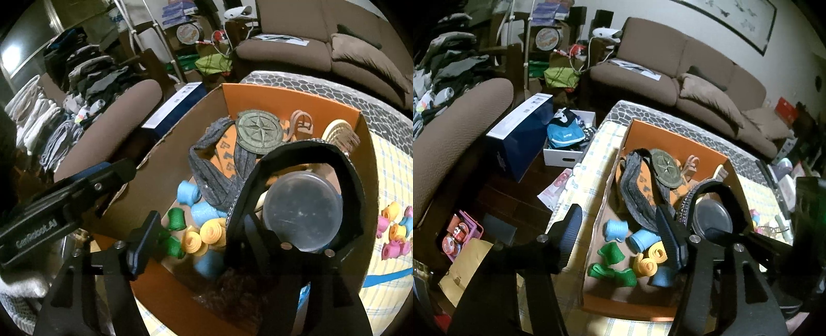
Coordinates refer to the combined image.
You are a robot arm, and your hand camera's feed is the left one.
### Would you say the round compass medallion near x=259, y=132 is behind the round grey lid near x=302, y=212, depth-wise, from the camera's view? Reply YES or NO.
YES.

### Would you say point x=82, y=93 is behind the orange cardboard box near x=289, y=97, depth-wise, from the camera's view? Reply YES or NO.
YES.

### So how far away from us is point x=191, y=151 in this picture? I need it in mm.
The camera is 195 millimeters from point x=191, y=151.

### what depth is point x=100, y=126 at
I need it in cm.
I'd say 55.3 centimeters.

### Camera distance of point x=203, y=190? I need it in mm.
Depth: 194 millimeters.

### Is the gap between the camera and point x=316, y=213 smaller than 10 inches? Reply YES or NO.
YES.

